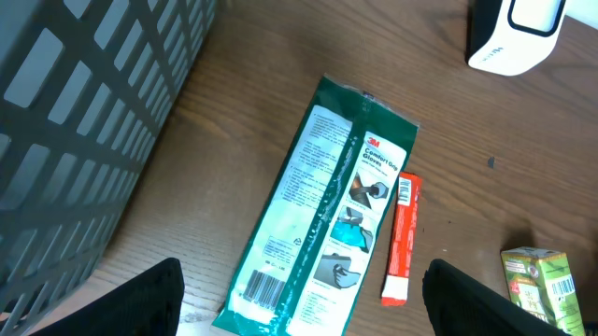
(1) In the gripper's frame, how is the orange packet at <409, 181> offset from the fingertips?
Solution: right by 13.3 cm; down by 10.6 cm; forward by 25.7 cm
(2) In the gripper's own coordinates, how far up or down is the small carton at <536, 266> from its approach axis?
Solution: down by 18.0 cm
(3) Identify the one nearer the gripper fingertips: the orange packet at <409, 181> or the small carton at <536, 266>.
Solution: the orange packet
